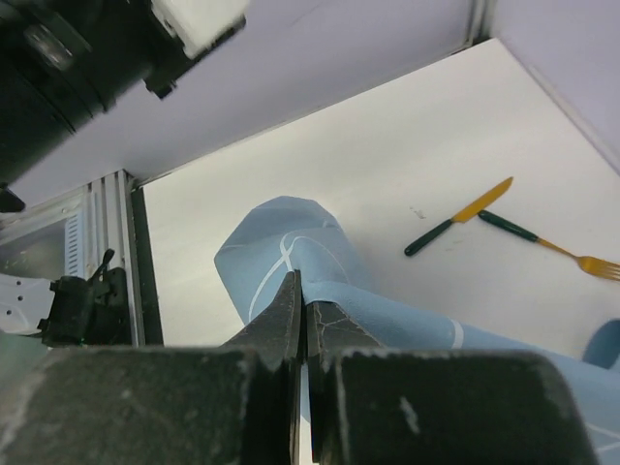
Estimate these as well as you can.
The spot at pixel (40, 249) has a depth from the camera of 70.9 cm.
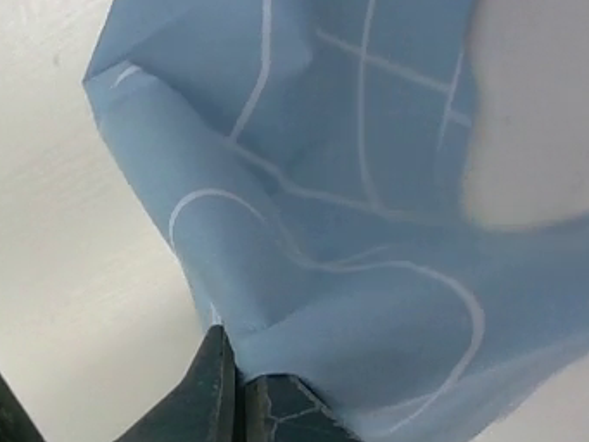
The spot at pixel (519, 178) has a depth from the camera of 38.8 cm.
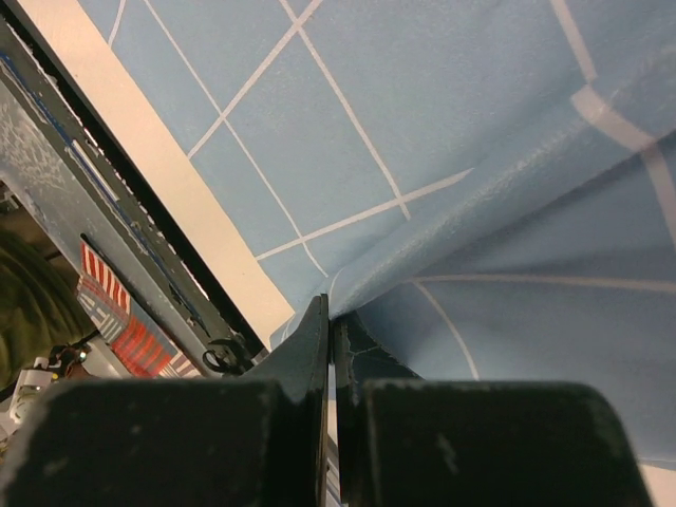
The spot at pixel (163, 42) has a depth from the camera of 22.6 cm.
